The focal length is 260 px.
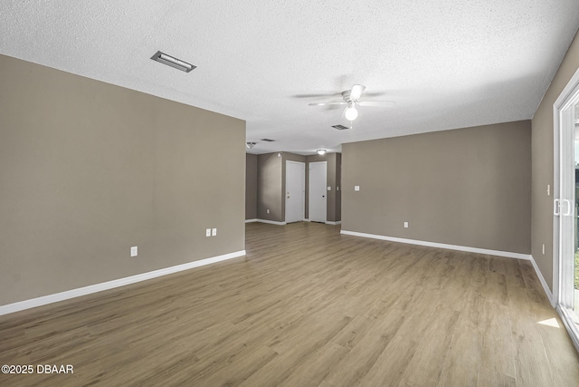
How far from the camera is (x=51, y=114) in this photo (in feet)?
8.79

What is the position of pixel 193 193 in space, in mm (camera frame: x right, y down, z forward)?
(-1473, 0, 3910)

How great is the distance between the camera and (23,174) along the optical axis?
2518 mm

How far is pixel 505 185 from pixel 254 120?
4653 millimetres

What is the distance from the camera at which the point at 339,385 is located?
1589 mm

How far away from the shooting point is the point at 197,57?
7.98 ft

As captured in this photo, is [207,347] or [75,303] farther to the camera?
[75,303]

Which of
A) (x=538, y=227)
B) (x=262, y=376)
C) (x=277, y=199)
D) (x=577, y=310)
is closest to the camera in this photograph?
(x=262, y=376)

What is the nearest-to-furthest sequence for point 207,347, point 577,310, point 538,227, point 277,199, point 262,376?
point 262,376, point 207,347, point 577,310, point 538,227, point 277,199

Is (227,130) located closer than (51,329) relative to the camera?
No

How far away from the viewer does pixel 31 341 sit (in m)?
2.03

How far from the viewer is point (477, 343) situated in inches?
80.4

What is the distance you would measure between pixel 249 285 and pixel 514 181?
486 cm

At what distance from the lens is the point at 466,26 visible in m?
1.92

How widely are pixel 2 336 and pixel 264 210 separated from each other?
23.0 ft

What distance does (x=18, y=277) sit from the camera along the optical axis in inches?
98.0

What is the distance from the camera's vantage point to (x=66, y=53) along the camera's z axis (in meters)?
2.37

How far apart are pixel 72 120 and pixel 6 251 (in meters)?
1.44

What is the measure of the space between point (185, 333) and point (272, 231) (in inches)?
195

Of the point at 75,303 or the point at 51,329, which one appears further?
the point at 75,303

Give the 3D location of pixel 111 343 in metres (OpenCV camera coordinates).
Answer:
(-1.40, 1.18, 2.02)

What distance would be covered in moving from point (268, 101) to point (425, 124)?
3.10 m

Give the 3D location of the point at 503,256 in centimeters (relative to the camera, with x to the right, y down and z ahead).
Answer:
(386, 113, 461)
